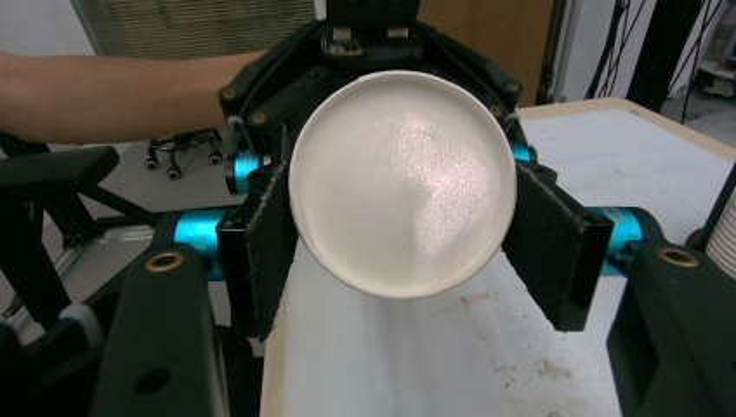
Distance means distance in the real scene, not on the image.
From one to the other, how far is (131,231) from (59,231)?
12.95 inches

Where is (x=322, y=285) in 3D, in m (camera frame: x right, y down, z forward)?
(-0.039, 0.067, 0.327)

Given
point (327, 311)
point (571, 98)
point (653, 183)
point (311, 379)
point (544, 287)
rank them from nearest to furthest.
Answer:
point (544, 287) → point (311, 379) → point (327, 311) → point (653, 183) → point (571, 98)

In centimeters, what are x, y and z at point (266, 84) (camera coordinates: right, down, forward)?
(-4.5, -5.5, 16.8)

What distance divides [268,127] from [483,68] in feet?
0.329

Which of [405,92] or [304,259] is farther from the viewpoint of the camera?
[304,259]

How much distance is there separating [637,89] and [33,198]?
1.651 meters

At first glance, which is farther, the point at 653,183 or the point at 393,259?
the point at 653,183

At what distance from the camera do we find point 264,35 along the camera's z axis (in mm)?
2056

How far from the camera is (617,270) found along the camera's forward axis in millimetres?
77

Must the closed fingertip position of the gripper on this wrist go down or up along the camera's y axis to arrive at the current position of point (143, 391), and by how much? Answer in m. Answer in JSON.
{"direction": "down", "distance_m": 0.016}

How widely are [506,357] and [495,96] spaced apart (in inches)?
7.02

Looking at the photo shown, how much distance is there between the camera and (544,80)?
220.5 centimetres

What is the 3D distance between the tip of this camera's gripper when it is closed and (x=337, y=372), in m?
0.182

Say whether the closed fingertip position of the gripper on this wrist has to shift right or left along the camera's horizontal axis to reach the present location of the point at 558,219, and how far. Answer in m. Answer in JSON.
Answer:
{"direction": "right", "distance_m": 0.030}

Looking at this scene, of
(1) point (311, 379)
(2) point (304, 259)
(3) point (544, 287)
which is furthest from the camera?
(2) point (304, 259)

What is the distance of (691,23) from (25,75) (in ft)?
5.306

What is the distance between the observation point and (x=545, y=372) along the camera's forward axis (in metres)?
0.245

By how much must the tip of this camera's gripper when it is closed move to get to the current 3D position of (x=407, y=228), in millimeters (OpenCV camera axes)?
(1, -2, -20)

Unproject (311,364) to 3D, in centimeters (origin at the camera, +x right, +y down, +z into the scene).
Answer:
(-3.9, 11.0, 26.5)

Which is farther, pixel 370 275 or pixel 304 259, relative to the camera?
pixel 304 259

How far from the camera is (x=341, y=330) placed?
0.286m

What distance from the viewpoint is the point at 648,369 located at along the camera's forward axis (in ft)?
0.210

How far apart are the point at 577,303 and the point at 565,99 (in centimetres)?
248.4

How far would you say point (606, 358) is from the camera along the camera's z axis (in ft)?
0.815

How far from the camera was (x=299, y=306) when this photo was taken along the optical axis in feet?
1.015

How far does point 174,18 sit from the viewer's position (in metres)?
1.948
